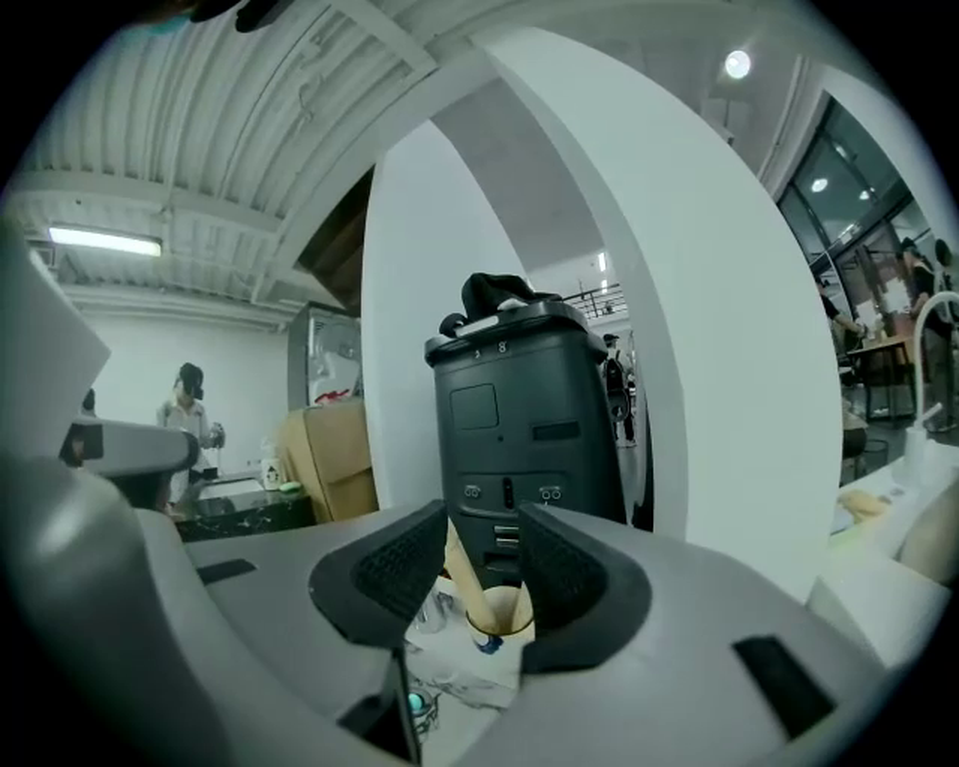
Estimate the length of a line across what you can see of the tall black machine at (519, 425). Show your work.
Actual span ≈ 51.8 cm
Opposite edges: (437, 436), (610, 413)
Span in pixels = √((610 - 437)² + (436 - 413)²) = 175 px
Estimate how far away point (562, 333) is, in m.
0.564
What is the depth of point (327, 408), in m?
0.689
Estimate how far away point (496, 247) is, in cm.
217.1
